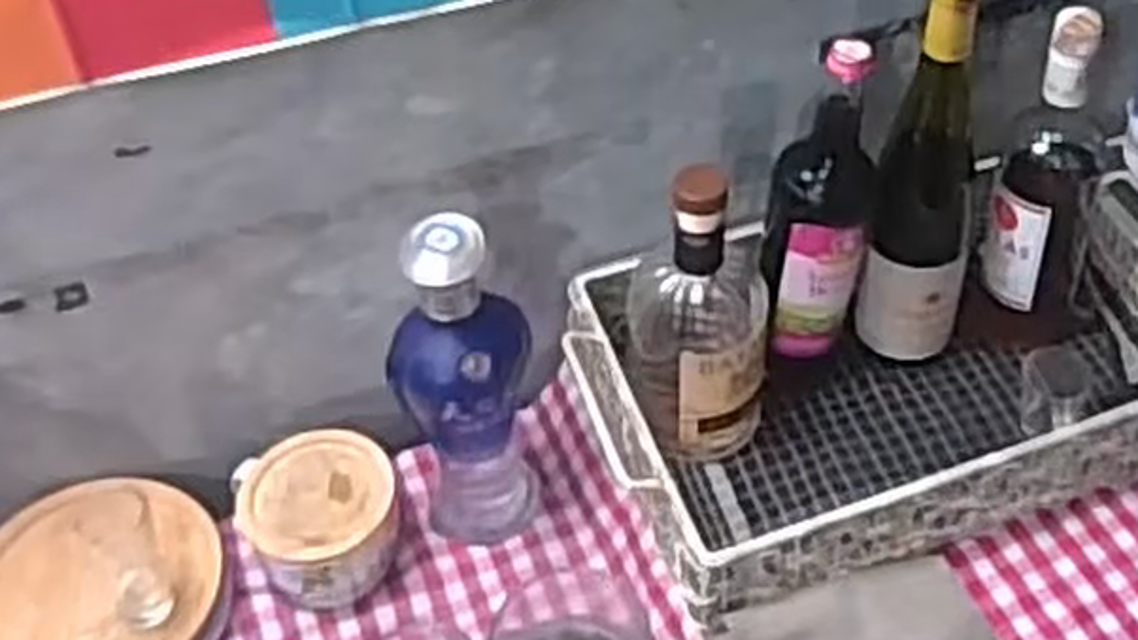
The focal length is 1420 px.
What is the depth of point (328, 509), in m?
0.889
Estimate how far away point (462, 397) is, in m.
0.873
